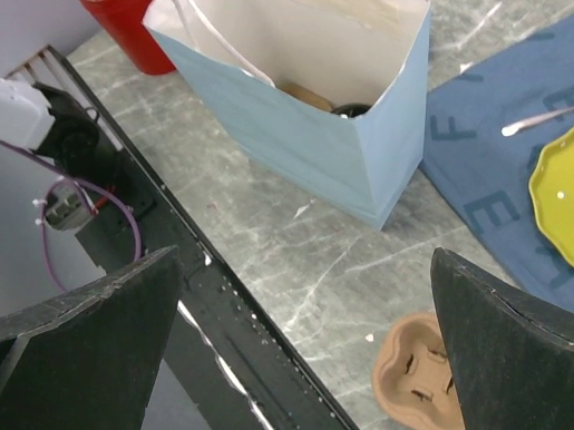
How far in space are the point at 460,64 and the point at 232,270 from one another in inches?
16.48

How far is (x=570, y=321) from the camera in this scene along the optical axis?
8.2 centimetres

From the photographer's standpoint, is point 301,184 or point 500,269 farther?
point 301,184

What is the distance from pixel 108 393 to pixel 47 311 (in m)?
0.03

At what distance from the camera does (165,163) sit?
644 millimetres

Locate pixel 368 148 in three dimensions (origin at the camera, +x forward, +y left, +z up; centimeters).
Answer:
(33.1, -6.2, 5.1)

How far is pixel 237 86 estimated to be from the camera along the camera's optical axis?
35.8cm

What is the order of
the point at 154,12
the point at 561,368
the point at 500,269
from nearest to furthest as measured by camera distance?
the point at 561,368 → the point at 154,12 → the point at 500,269

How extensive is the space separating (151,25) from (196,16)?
0.169ft

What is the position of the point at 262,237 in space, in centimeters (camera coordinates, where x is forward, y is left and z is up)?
(56.9, 3.1, -2.9)

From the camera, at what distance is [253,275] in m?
0.55

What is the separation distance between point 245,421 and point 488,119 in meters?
0.47

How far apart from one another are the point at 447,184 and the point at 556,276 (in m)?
0.16

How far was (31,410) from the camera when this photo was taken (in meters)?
0.08

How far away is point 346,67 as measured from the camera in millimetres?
451

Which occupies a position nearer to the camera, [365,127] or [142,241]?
[365,127]

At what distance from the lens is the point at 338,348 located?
1.642 feet

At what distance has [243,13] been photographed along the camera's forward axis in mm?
449

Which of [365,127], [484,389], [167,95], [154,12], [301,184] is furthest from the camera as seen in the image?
[167,95]

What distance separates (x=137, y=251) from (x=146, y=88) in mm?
272

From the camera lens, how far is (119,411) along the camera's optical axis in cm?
11.1

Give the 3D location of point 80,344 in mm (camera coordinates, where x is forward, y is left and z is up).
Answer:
(93, 42, -27)

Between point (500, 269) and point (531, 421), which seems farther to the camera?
point (500, 269)
